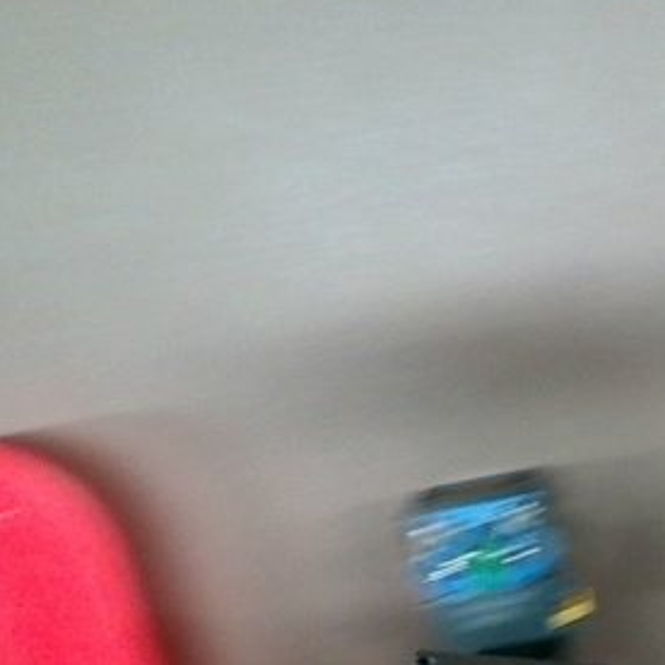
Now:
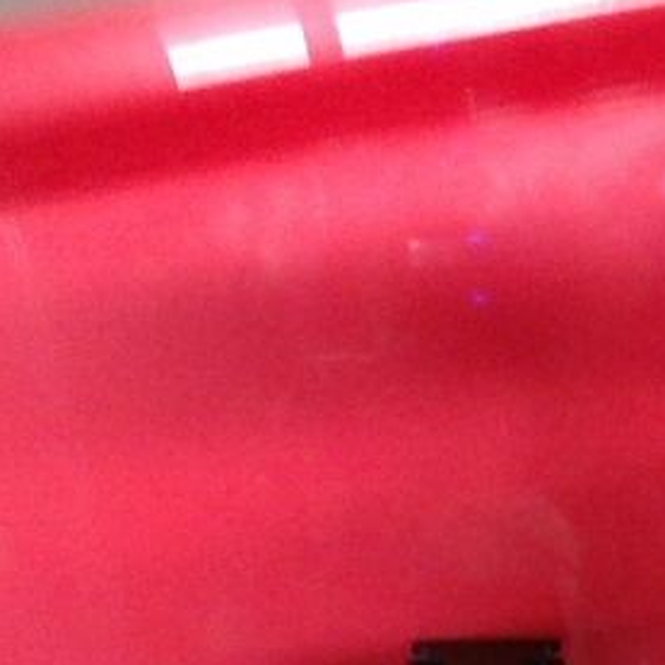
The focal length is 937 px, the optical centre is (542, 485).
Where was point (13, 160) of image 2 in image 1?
out of view
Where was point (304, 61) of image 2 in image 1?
out of view
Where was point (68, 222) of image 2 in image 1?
out of view
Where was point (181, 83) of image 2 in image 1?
out of view
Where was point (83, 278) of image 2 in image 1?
out of view
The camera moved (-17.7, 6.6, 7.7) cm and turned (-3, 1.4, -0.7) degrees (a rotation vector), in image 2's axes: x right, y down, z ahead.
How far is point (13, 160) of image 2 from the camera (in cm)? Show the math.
Same point in image 1: out of view, so can't triangulate
Depth by eye ≈ 15.9 cm
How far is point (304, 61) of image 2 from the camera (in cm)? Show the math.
Same point in image 1: out of view, so can't triangulate
Depth by eye ≈ 14.7 cm
